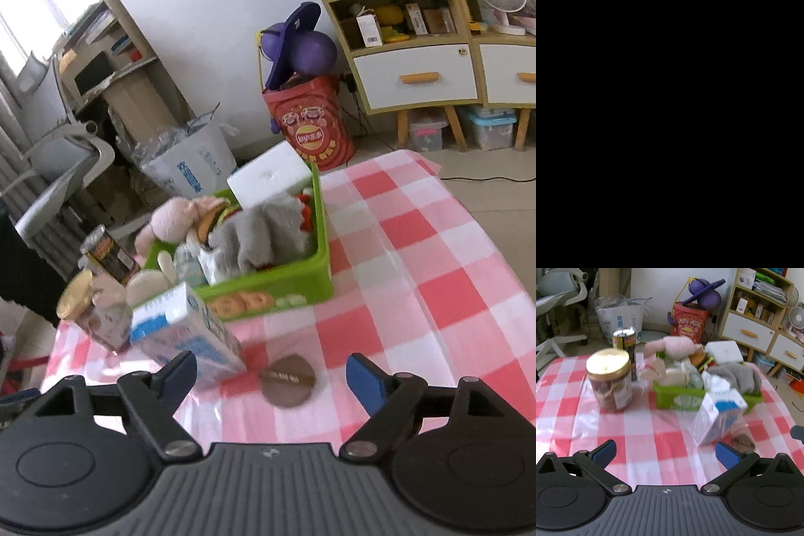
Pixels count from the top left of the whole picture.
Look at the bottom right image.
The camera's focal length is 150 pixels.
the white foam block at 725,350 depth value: 0.393m.
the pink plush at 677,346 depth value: 0.337m.
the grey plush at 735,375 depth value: 0.302m.
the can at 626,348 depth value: 0.305m.
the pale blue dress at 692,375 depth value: 0.320m.
